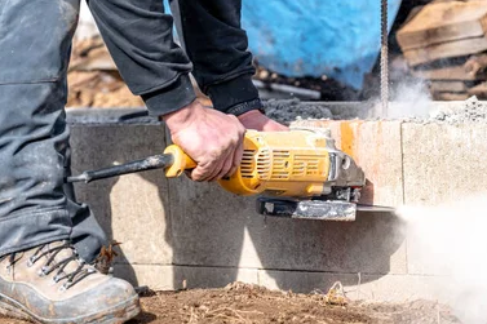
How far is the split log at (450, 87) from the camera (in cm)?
673.8
